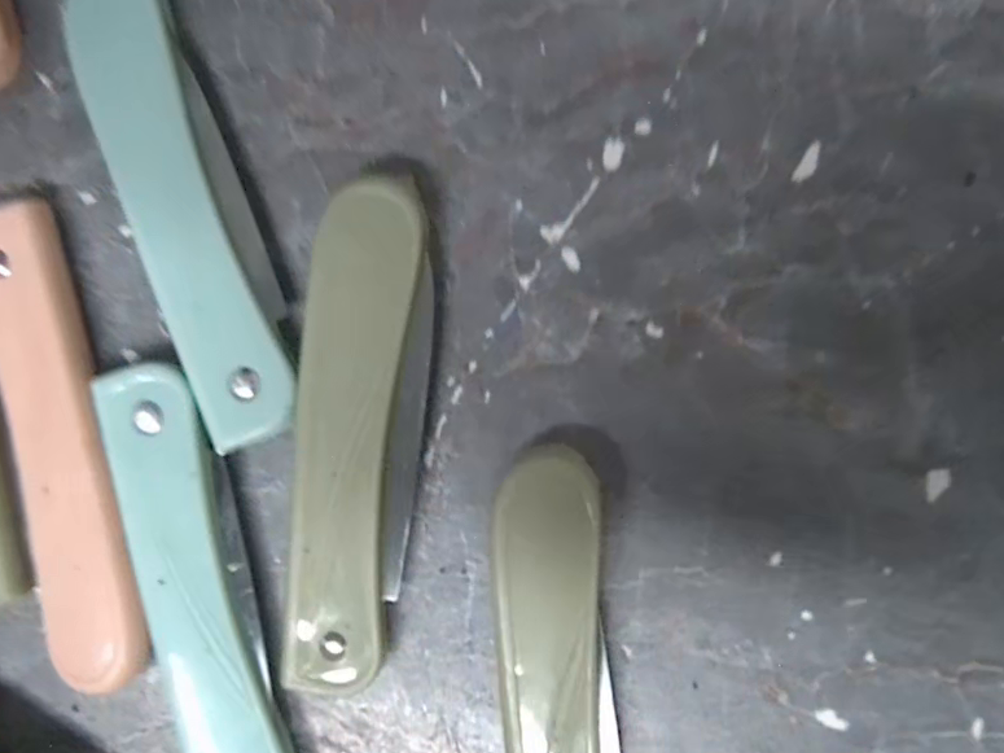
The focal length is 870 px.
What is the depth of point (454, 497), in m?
0.18
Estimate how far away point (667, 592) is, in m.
0.18
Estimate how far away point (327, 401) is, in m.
0.18
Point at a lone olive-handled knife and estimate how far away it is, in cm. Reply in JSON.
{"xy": [552, 709], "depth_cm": 18.2}
